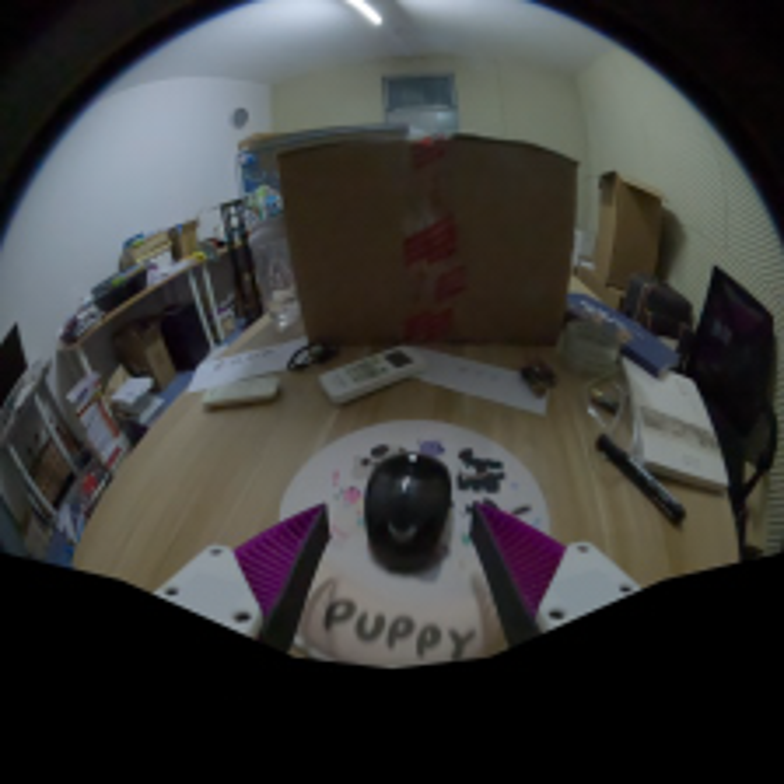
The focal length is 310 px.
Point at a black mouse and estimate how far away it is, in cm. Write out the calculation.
Pixel: (411, 495)
Edge pixels: (365, 511), (446, 511)
Span in pixels = 446 − 365 = 81 px
Real span ≈ 5.8 cm
Depth = focal length × real span ÷ span in pixels = 310 × 5.8 ÷ 81 = 22.2 cm
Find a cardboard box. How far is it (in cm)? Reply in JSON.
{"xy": [460, 239], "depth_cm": 36.9}
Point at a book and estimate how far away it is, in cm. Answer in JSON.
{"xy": [638, 344], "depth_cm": 40.1}
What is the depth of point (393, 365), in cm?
39.9
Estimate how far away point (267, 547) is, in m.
0.105
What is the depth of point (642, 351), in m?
0.378
